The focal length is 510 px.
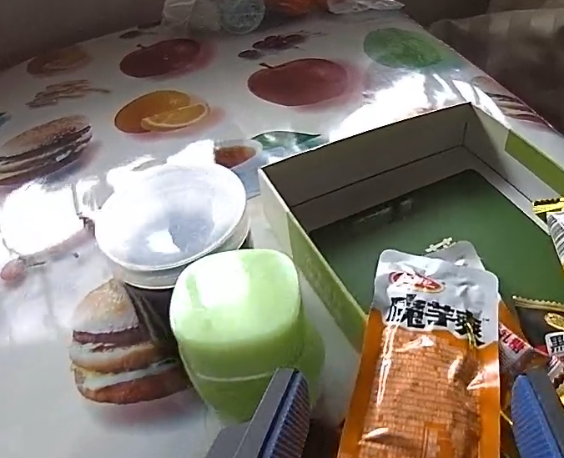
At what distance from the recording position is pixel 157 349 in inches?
9.51

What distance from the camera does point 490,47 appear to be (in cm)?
61.0

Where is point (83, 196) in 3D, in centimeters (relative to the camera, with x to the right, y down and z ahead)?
(-13.7, -2.3, 33.3)

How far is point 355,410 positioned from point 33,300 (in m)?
0.203

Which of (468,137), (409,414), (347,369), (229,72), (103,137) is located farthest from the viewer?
(229,72)

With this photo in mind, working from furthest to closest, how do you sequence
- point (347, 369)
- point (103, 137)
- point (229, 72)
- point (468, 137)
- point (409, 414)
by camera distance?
point (229, 72) > point (103, 137) > point (468, 137) > point (347, 369) > point (409, 414)

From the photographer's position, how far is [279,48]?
1.543 ft

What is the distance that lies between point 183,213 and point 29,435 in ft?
0.431

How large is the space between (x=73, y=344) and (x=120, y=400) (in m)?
0.045

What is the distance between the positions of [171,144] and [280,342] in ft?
0.766

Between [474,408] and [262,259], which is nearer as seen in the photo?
[474,408]

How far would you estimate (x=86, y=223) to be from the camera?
0.312 meters

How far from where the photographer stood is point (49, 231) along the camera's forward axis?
0.312m

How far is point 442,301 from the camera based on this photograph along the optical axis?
19.6 cm

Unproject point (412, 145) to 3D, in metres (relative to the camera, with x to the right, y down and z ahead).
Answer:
(0.079, -0.052, 0.307)

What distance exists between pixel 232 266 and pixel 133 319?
0.308ft

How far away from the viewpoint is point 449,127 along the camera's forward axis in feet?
1.021

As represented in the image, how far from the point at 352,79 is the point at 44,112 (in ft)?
0.917

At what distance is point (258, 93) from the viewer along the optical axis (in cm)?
40.6

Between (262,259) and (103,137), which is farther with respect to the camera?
(103,137)

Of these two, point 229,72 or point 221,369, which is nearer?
point 221,369

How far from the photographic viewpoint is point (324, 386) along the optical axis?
21.8 cm

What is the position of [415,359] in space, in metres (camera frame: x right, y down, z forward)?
(0.047, 0.047, 0.175)
